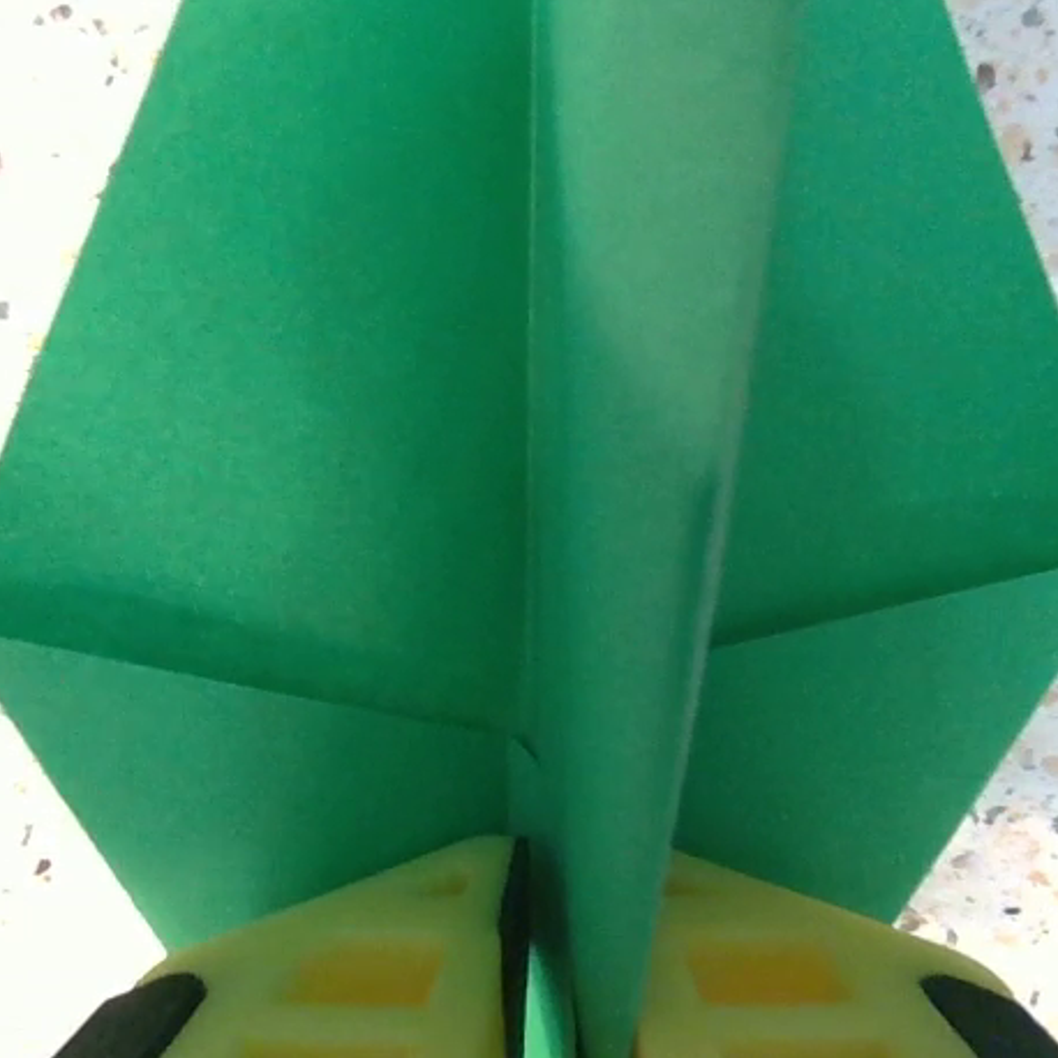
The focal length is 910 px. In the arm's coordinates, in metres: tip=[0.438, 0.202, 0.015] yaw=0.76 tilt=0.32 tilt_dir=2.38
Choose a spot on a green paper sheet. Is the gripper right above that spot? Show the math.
Green paper sheet: pixel (444, 356)
Spot straight below the gripper: (557, 881)
Error right in the image ≈ -0.010 m
Error up in the image ≈ 0.054 m
Image right, in the arm's axes = (cos(yaw), sin(yaw)) = (cos(0.76), sin(0.76)) = (0.725, 0.689)
Image up, in the arm's axes = (-sin(yaw), cos(yaw)) = (-0.689, 0.725)
Move = error right × image right + error up × image up = -0.010 × (0.725, 0.689) + 0.054 × (-0.689, 0.725) = (-0.044, 0.032) m
Target = tip + move = (0.438, 0.202) + (-0.044, 0.032) = (0.394, 0.234) m
Length of the move = √((-0.044)² + 0.032²) = 0.054 m
Lined up (within 0.02 m)? 0.054 ≥ 0.02, so no
